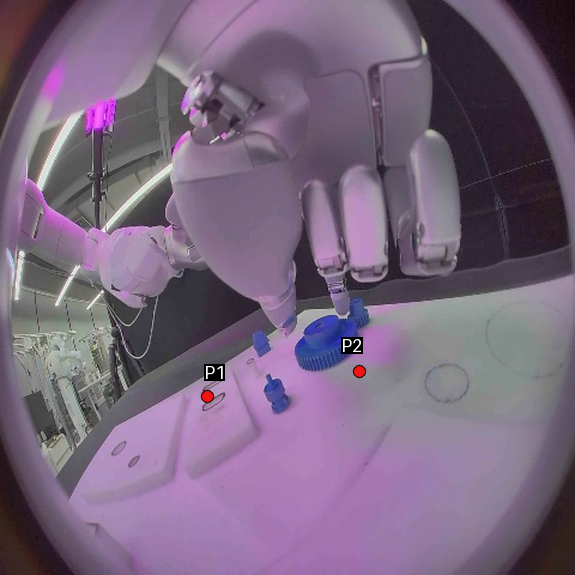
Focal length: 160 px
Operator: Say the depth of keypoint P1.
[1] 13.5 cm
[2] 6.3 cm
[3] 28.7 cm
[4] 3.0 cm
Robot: 1
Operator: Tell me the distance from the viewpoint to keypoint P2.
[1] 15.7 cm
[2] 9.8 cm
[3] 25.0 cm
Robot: 2
